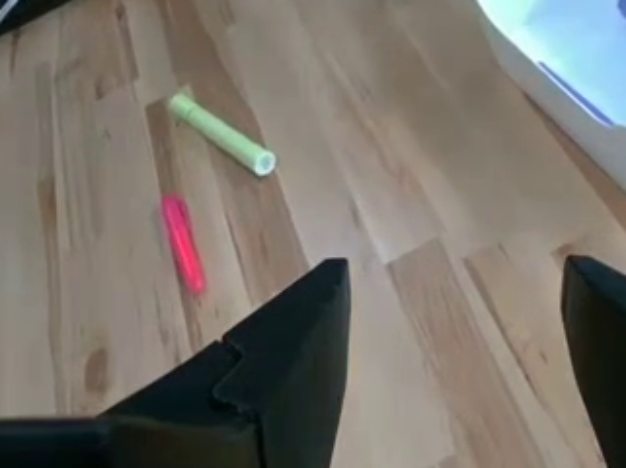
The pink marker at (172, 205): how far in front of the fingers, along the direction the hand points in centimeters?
32.5 centimetres
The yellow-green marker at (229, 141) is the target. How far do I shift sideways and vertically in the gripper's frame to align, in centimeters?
left: 14.1 centimetres, then down: 8.7 centimetres
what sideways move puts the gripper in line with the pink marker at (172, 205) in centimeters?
left: 18.0 centimetres
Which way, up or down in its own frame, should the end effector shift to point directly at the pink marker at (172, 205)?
down
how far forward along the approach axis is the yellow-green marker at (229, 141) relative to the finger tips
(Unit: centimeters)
34.9 centimetres
